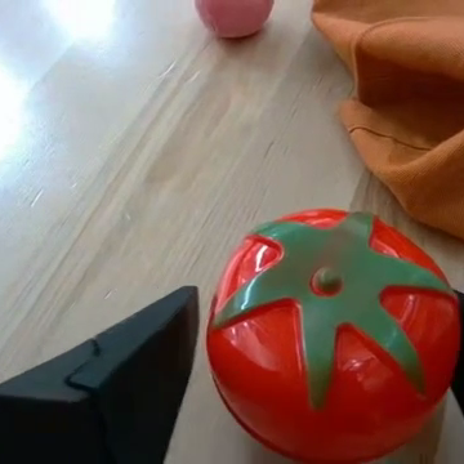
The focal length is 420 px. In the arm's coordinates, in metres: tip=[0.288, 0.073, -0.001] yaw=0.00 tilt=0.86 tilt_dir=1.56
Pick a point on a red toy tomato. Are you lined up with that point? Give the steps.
Red toy tomato: pixel (335, 337)
Spot straight below the gripper: (323, 308)
Offset right in the picture ≈ -0.001 m
Offset up in the picture ≈ -0.017 m
Picture right, in the arm's axes = (cos(yaw), sin(yaw)) = (cos(0.00), sin(0.00)) = (1.000, 0.000)
Picture up, in the arm's axes = (-sin(yaw), cos(yaw)) = (0.000, 1.000)
Move = offset right × picture right + offset up × picture up = -0.001 × (1.000, 0.000) + (-0.017) × (0.000, 1.000) = (-0.001, -0.017) m
Goal = tip + move = (0.288, 0.073) + (-0.001, -0.017) = (0.287, 0.056) m
Length of the move = √((-0.001)² + (-0.017)²) = 0.017 m
Lined up (within 0.02 m)? 0.017 < 0.02, so yes
